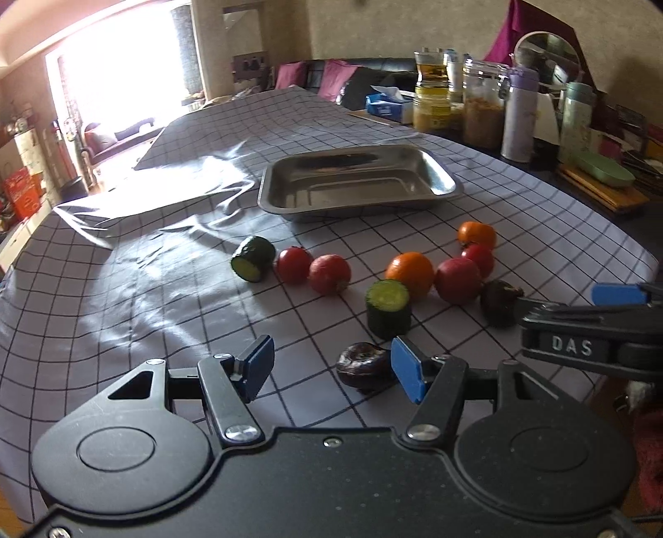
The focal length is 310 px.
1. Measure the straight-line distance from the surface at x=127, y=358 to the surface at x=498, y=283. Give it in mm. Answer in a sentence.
A string stretched from the surface at x=127, y=358 to the surface at x=498, y=283 would measure 326 mm.
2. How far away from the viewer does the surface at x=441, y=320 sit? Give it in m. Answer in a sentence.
In camera coordinates, the surface at x=441, y=320 has a depth of 0.237 m.
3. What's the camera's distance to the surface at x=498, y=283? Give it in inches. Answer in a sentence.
Looking through the camera, the surface at x=498, y=283 is about 8.8 in away.
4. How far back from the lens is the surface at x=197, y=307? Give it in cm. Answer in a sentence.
From where the picture was taken, the surface at x=197, y=307 is about 27.1 cm away.
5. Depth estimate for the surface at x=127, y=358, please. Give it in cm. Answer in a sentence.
Along the camera's viewing axis, the surface at x=127, y=358 is 22.6 cm out.
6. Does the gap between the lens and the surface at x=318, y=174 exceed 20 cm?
Yes.
